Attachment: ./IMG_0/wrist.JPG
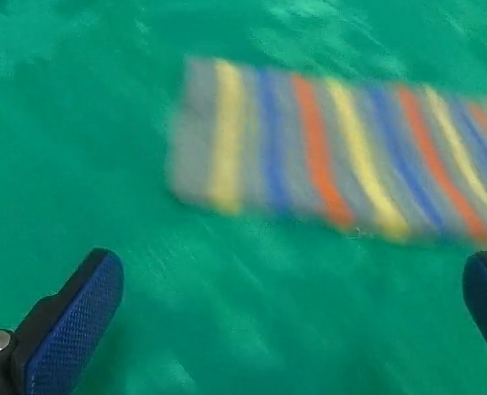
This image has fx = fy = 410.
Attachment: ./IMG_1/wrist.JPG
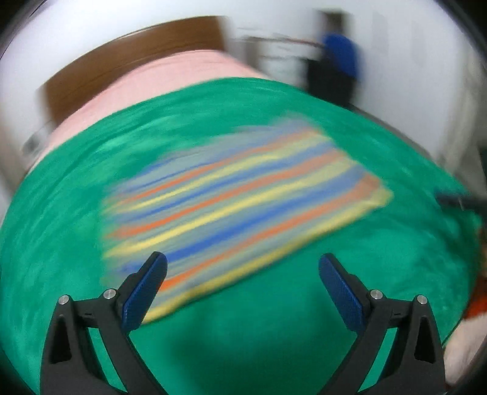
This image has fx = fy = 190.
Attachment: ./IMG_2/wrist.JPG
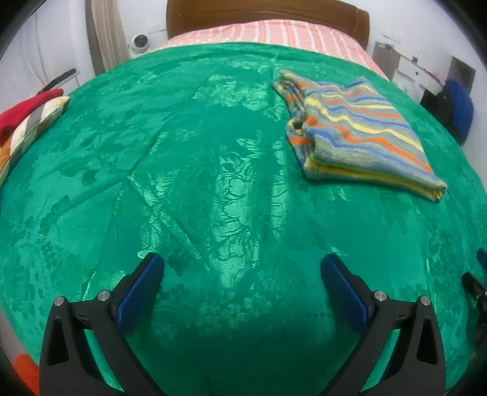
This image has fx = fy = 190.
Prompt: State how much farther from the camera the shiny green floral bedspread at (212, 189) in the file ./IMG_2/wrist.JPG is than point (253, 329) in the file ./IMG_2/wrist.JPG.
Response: 5 cm

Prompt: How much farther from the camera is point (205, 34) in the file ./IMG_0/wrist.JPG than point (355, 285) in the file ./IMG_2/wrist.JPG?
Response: 21 cm

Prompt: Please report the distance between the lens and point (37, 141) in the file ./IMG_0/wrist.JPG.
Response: 20 cm

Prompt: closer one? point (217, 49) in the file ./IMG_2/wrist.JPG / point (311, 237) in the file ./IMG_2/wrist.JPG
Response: point (311, 237) in the file ./IMG_2/wrist.JPG

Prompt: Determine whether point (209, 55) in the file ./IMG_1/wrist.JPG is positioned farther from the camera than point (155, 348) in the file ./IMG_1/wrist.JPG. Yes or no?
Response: yes

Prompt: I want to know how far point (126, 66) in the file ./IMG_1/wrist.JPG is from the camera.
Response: 103 cm

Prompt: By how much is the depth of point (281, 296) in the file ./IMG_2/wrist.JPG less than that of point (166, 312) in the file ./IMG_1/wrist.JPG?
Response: 5 cm

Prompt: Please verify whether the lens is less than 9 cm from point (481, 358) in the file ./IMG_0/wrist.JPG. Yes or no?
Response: no

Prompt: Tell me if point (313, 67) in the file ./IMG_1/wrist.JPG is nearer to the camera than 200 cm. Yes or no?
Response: yes

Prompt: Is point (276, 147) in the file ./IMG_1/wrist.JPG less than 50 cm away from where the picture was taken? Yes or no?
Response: yes

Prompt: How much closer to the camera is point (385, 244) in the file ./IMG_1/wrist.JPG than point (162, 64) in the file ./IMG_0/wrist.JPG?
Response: 8 cm

